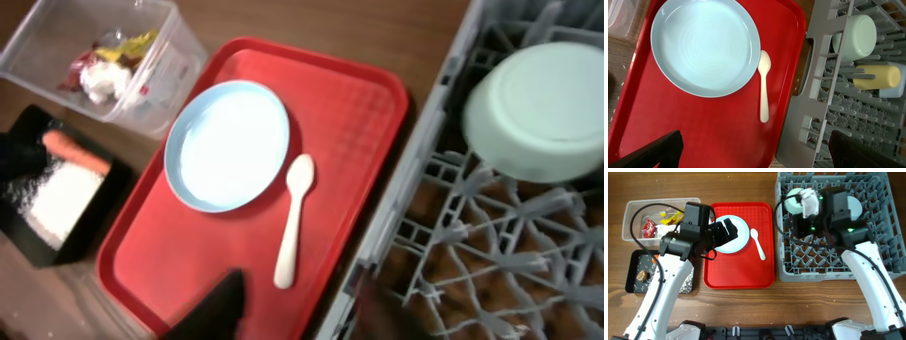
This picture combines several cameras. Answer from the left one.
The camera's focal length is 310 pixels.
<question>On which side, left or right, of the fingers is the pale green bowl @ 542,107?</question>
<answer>right</answer>
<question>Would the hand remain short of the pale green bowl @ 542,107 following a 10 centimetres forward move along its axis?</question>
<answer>yes</answer>
